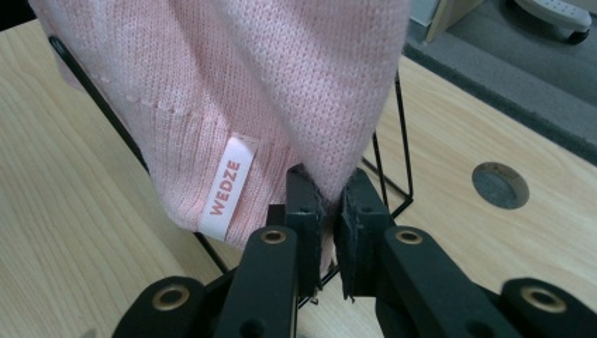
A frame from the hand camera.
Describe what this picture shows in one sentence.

A black robotic gripper pinches a pink knitted item that hangs by a black wire frame on a light wooden table.

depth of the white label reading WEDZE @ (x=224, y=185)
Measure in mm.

~130 millimetres.

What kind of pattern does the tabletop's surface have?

Light wood grain

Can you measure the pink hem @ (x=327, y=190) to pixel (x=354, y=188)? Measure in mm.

~8 millimetres.

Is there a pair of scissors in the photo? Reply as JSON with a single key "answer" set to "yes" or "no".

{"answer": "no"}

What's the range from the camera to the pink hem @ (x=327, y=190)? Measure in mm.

~95 millimetres.

